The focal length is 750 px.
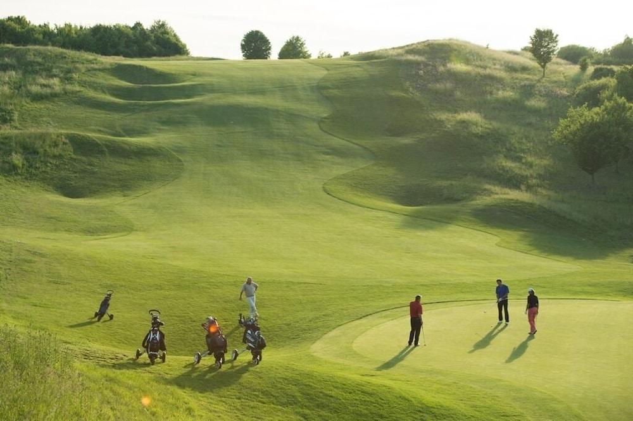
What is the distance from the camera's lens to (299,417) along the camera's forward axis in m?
20.3

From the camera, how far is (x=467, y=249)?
48031 millimetres

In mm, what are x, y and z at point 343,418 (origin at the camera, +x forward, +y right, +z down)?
(20312, 729, 5653)

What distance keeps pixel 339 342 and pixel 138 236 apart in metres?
22.1

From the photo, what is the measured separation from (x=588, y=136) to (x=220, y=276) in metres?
43.3

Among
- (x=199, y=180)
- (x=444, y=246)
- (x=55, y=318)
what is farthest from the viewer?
(x=199, y=180)

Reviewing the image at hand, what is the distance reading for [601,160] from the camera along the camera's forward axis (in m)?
67.9

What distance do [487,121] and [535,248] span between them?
1253 inches

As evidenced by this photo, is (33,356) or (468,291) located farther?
(468,291)

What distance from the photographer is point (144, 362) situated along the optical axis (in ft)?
77.8

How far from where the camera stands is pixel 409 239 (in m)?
49.4

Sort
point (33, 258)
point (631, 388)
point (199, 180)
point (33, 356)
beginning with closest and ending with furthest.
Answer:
point (33, 356)
point (631, 388)
point (33, 258)
point (199, 180)

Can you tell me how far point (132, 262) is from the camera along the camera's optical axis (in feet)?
126

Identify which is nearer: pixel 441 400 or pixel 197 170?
pixel 441 400

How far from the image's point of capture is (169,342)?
29.5 meters

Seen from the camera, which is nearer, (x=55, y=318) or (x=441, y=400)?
(x=441, y=400)

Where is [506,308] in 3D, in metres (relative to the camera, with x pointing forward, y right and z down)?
(29.91, 7.57, 3.90)

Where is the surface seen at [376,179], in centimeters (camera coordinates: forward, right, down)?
(6412, 512, -263)

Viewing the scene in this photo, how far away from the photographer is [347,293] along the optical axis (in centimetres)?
3591

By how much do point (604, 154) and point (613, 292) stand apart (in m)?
32.1

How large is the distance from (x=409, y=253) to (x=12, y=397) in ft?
107

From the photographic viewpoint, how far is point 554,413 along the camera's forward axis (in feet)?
66.0

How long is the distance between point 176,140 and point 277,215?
19.4 meters
